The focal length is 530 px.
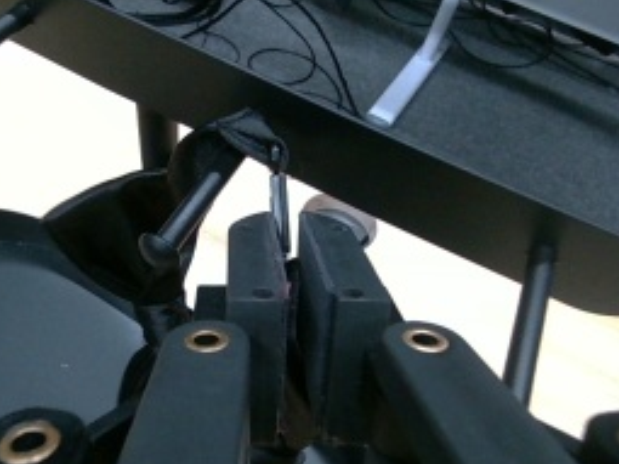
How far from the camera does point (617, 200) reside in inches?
55.17

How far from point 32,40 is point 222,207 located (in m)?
0.208

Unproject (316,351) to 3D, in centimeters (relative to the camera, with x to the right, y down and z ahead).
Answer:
(0.1, 1.9, 8.3)

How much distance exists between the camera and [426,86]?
1.538m

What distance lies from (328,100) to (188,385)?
1421 mm

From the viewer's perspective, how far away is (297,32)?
1.594 meters

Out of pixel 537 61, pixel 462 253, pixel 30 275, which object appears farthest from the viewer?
pixel 537 61

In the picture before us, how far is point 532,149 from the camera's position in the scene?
57.47 inches

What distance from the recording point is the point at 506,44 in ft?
5.721

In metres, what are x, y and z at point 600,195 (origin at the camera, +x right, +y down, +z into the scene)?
(0.712, -0.089, 1.402)

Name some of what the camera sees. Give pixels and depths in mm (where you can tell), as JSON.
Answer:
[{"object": "thin dark strip", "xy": [280, 197]}, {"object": "black rack", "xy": [406, 178], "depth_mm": 115}]

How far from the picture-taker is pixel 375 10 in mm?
1740

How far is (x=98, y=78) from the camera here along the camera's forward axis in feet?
0.426

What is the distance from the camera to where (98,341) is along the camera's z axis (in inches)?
10.29

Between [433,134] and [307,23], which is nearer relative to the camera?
[433,134]

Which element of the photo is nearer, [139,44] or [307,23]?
[139,44]

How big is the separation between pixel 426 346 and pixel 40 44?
12.1 centimetres

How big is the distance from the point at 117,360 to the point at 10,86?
0.782ft
